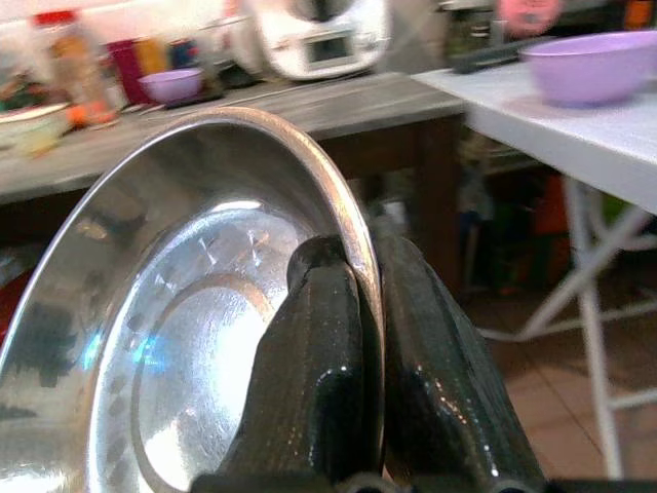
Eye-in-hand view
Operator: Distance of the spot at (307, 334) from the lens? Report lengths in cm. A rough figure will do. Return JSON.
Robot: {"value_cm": 6}
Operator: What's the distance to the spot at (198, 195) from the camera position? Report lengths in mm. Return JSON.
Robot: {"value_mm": 164}
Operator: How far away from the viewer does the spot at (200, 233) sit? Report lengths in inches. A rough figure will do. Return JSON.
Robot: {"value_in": 7}
